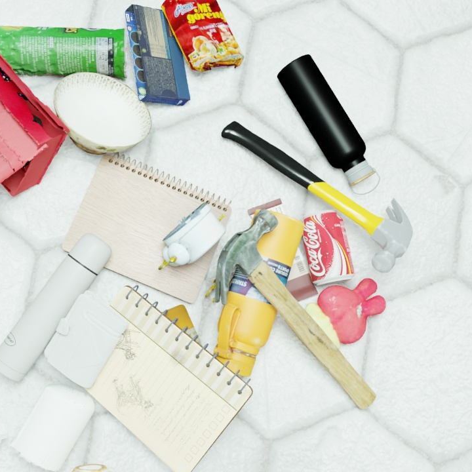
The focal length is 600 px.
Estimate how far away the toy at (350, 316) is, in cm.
89.3
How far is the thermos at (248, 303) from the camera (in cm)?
86.1
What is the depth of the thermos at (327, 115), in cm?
93.3
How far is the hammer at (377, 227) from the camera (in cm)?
89.1
